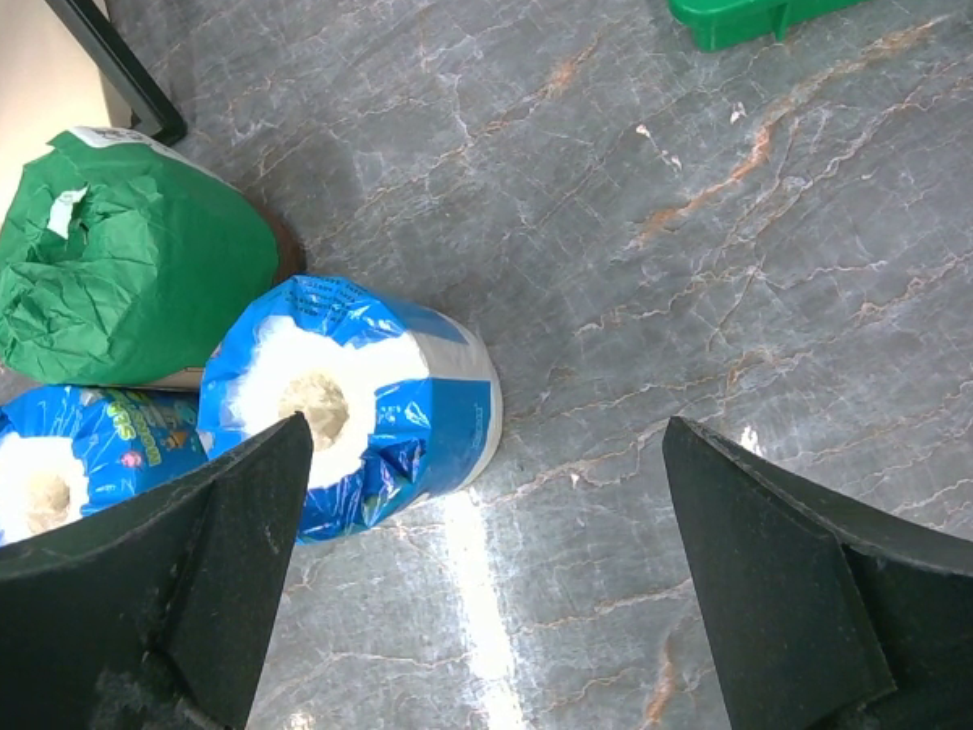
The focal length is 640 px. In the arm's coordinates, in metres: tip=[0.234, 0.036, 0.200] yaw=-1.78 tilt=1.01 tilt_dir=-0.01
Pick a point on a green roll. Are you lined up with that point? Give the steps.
Green roll: pixel (131, 256)
Spot straight below the gripper: (600, 421)
Offset right in the picture ≈ -0.185 m
Offset up in the picture ≈ 0.073 m
Picture right, in the arm's axes = (cos(yaw), sin(yaw)) = (cos(-1.78), sin(-1.78)) = (-0.208, -0.978)
Picture up, in the arm's axes = (-sin(yaw), cos(yaw)) = (0.978, -0.208)
Move = offset right × picture right + offset up × picture up = -0.185 × (-0.208, -0.978) + 0.073 × (0.978, -0.208) = (0.110, 0.166) m
Goal = tip + move = (0.234, 0.036) + (0.110, 0.166) = (0.344, 0.202) m
Length of the move = √(0.110² + 0.166²) = 0.199 m
Lined up (within 0.02 m)? 0.199 ≥ 0.02, so no
